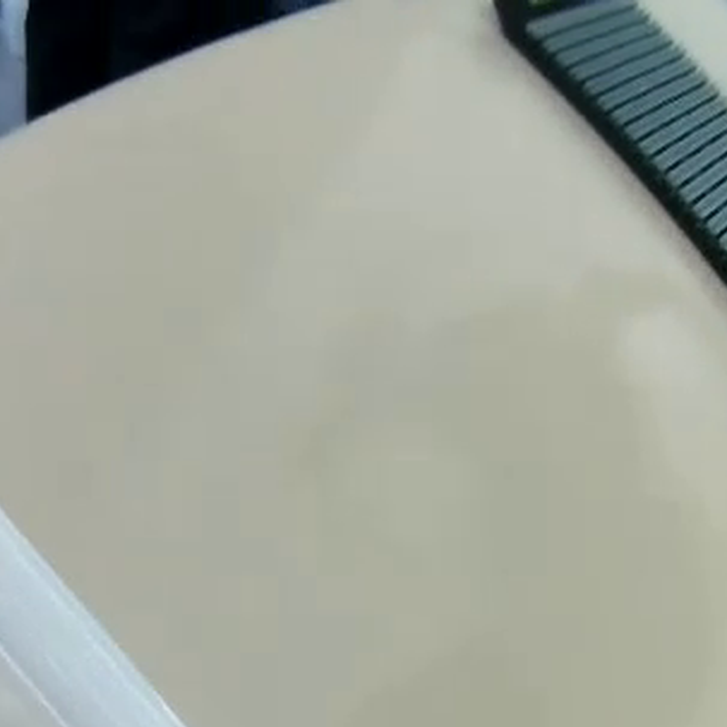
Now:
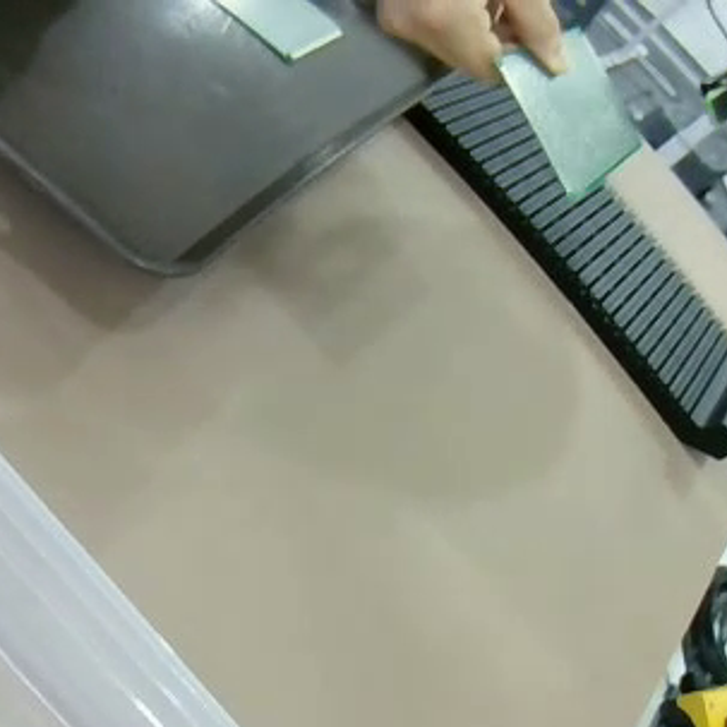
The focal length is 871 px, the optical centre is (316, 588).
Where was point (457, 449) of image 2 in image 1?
[580, 464]
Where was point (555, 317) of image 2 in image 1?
[702, 303]
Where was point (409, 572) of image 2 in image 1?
[513, 609]
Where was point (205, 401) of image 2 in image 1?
[290, 418]
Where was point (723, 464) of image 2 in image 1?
out of view
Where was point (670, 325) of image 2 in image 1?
out of view
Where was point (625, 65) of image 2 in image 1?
out of view
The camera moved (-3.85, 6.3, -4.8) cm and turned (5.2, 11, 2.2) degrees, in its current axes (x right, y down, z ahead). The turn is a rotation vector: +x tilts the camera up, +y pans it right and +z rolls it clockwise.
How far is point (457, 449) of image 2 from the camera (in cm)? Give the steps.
Match in image 1: (580, 464)
Lens distortion: too large to triangulate
Estimated depth ≈ 58.6 cm
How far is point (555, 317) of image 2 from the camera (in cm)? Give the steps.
Match in image 1: (702, 303)
Lens distortion: too large to triangulate
Estimated depth ≈ 69.5 cm
